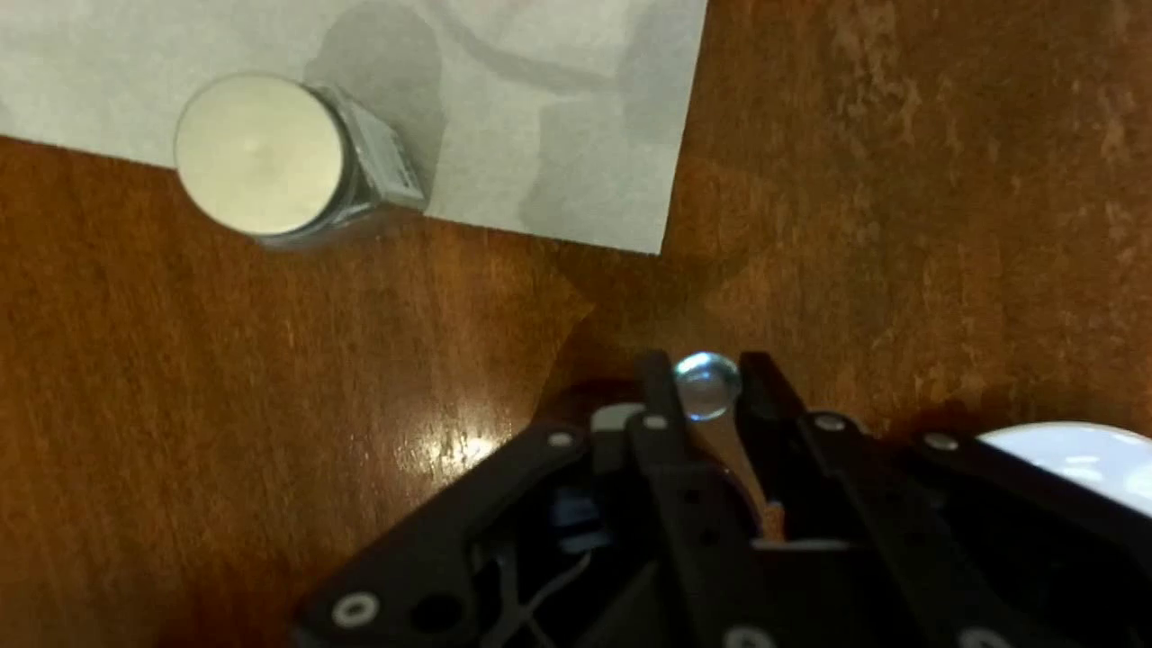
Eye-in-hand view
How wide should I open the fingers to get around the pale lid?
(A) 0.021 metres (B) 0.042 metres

B

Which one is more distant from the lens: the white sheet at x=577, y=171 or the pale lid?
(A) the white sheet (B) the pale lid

A

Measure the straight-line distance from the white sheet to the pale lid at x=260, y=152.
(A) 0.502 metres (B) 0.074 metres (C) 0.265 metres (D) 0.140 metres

D

